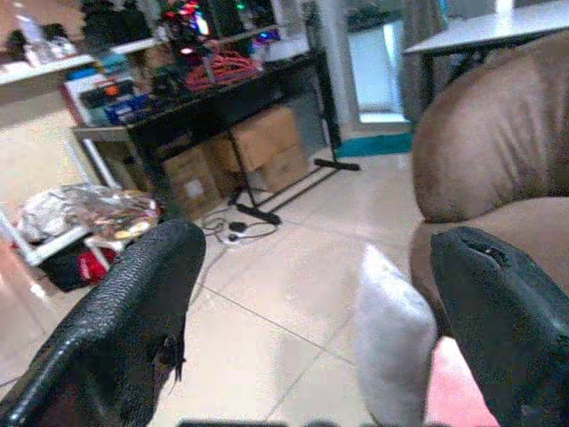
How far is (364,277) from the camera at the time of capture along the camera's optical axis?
829 mm

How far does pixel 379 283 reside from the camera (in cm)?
78.1

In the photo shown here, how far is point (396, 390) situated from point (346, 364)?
0.989 ft

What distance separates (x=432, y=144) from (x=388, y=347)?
473mm

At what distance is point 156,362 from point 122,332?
1.2 cm

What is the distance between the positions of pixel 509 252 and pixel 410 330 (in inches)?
26.24

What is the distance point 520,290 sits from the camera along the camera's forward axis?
6.8cm

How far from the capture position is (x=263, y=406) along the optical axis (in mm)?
1010

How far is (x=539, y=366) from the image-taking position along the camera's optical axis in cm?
6.2

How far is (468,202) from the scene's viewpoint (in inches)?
34.33

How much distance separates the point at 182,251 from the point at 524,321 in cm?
7.0

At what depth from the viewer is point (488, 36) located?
3.643 ft

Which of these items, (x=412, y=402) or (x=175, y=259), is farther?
(x=412, y=402)

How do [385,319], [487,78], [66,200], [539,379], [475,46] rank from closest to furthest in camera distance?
[539,379], [385,319], [487,78], [475,46], [66,200]

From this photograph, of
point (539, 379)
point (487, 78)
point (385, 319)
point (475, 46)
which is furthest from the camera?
point (475, 46)

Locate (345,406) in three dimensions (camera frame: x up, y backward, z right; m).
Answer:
(-0.511, -0.954, 0.149)

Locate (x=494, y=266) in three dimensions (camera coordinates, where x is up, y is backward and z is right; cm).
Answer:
(-1.1, -7.6, 4.3)

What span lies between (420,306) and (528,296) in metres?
0.697

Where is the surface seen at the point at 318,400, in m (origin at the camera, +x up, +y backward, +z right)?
(-0.513, -0.986, 0.081)

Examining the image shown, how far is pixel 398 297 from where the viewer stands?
0.727m

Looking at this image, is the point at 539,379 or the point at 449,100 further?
the point at 449,100

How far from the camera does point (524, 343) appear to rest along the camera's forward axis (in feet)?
0.215

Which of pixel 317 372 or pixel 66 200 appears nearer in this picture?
pixel 317 372
